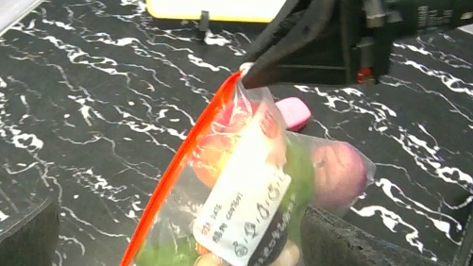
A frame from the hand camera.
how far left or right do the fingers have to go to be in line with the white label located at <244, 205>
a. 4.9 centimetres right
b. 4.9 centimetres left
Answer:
a
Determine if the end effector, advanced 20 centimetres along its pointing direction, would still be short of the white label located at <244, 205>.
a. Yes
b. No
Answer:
b
